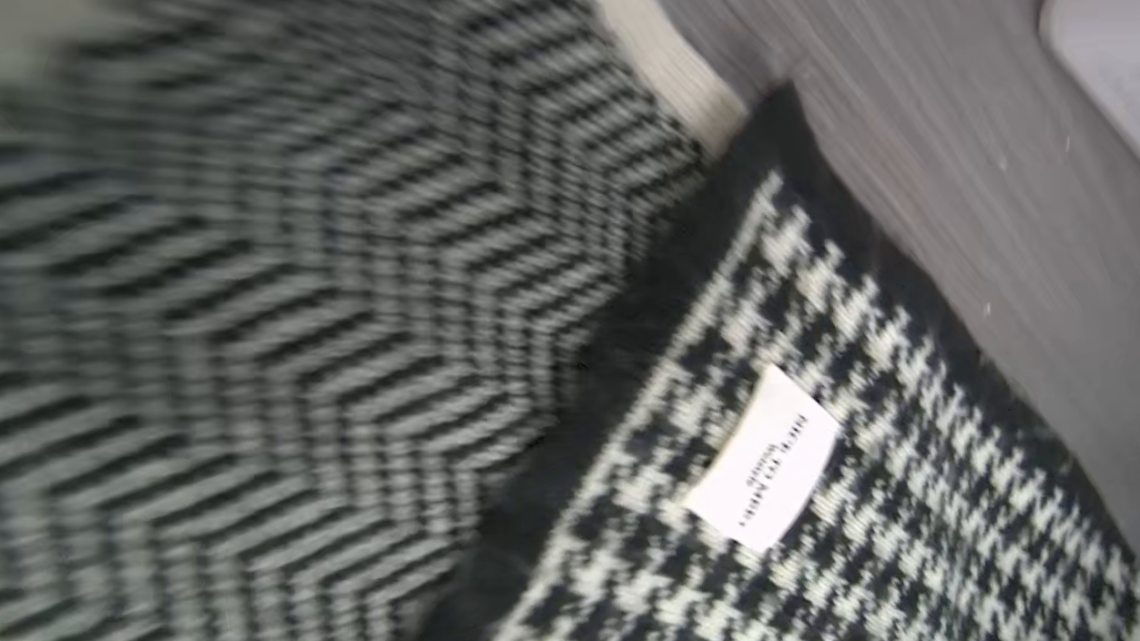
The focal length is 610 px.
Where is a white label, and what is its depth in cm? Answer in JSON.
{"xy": [765, 467], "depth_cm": 19.2}
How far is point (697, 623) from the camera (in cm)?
19.4
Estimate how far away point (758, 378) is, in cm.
18.3
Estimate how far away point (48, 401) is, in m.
0.12
